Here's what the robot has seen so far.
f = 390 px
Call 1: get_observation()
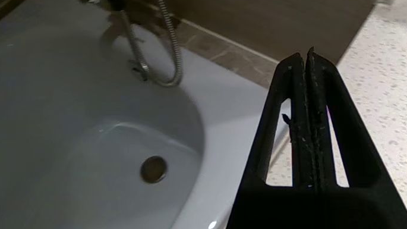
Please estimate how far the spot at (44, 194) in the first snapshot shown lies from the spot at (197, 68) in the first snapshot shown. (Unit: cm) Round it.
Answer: 63 centimeters.
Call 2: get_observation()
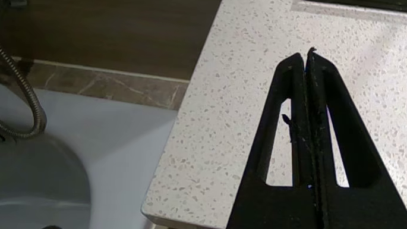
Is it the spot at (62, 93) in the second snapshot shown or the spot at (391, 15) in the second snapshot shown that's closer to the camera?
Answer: The spot at (391, 15) in the second snapshot shown.
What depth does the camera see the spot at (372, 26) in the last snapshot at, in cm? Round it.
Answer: 41 centimeters.
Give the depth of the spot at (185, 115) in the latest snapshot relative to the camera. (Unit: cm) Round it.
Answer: 40 centimeters.
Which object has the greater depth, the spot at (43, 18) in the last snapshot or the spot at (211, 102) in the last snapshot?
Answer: The spot at (43, 18) in the last snapshot.
